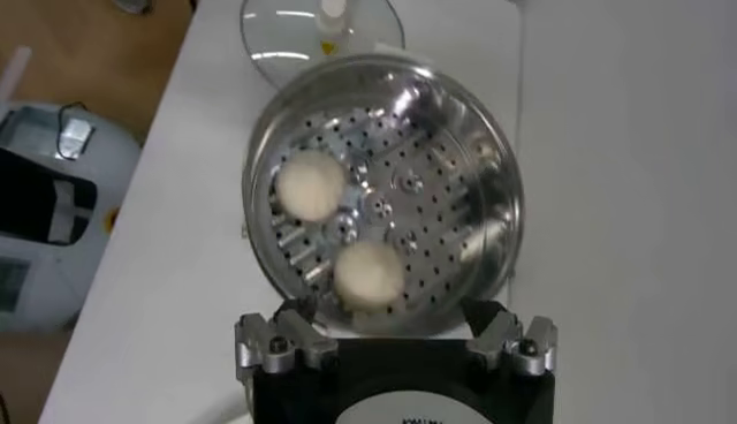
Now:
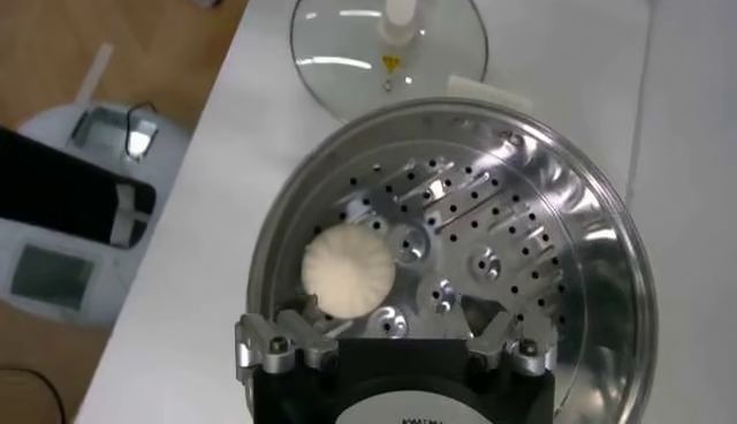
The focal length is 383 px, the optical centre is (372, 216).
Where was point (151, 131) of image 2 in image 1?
[86, 129]
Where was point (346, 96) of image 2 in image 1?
[291, 74]
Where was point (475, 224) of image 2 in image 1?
[402, 153]
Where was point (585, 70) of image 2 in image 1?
[479, 57]
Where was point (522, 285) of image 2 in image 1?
[439, 195]
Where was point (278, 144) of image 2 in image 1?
[235, 114]
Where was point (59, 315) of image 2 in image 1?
out of view
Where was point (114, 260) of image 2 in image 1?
[54, 258]
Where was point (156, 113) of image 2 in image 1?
[89, 112]
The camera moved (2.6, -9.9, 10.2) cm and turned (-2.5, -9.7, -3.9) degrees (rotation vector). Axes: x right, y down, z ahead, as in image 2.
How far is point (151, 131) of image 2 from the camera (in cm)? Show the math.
In image 1: (86, 129)
Lens distortion: small
Corrected for the turn = (86, 129) rotated by (2.5, 9.7, 3.9) degrees = (180, 105)
Shift in x = 180 − 151 = 29 px
Pixels from centre = 180 − 372 = -192 px
Depth = (focal length × move right − pixels from centre × move ahead) / shift = (383 × 2.6 − (-192) × 10.2) / 29 = (995.8 − (-1958.4)) / 29 = 2954.2 / 29 = 101.9 cm
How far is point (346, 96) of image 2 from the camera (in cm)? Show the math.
In image 1: (291, 74)
Lens distortion: small
Corrected for the turn = (291, 74) rotated by (2.5, 9.7, 3.9) degrees = (366, 55)
Shift in y = 55 − 96 = -41 px
Pixels from centre = 55 − 216 = -161 px
Depth = (focal length × move down − pixels from centre × move ahead) / shift = (383 × (-9.9) − (-161) × 10.2) / (-41) = (-3791.7 − (-1642.2)) / (-41) = -2149.5 / (-41) = 52.4 cm
